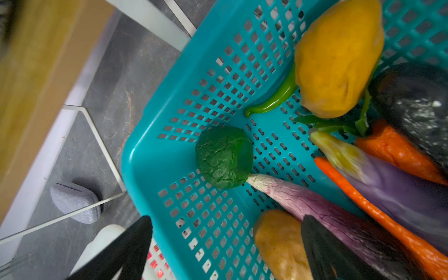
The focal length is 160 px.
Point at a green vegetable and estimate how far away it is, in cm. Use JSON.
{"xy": [224, 153], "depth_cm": 15.2}
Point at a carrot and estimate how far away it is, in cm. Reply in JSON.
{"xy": [386, 145], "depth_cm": 12.8}
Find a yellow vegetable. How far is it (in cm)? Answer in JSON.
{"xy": [339, 47], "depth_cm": 10.8}
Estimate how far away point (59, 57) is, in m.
0.08
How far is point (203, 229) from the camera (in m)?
0.16
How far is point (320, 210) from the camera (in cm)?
15.0
